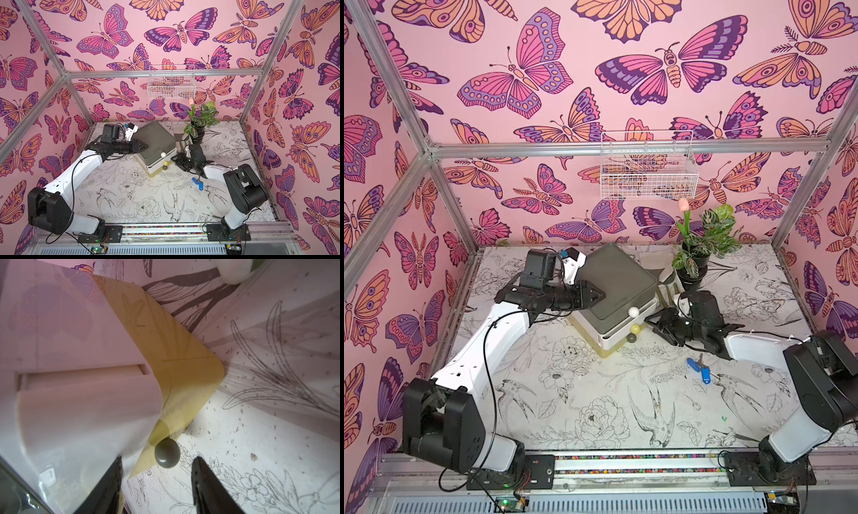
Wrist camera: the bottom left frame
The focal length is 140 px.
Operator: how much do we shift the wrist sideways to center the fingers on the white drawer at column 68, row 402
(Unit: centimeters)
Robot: left: 3.8 centimetres
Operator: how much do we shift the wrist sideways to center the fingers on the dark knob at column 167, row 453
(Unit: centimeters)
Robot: right: 0.8 centimetres
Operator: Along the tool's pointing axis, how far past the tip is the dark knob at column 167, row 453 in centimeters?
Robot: 4.1 centimetres
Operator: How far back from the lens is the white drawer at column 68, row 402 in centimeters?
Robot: 5.9 centimetres
